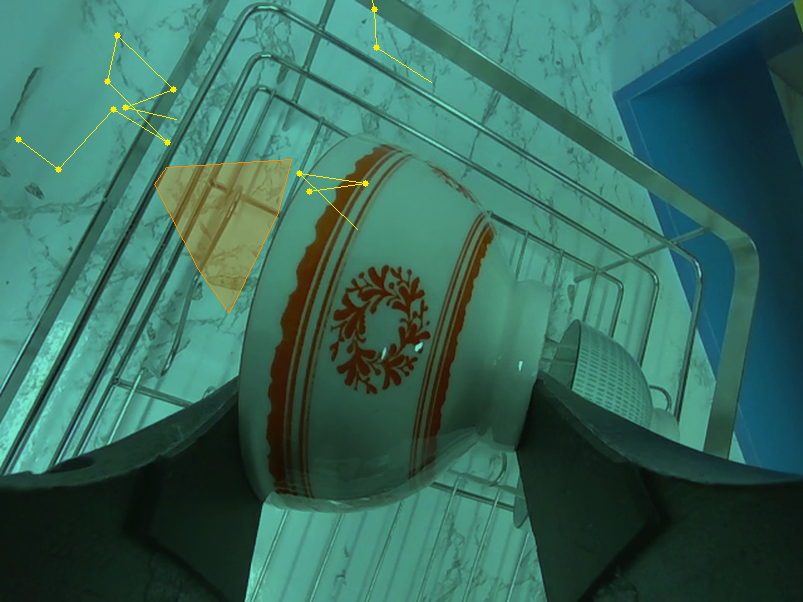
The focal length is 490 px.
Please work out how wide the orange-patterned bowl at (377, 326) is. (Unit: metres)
0.069 m
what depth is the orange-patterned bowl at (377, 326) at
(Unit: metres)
0.103 m
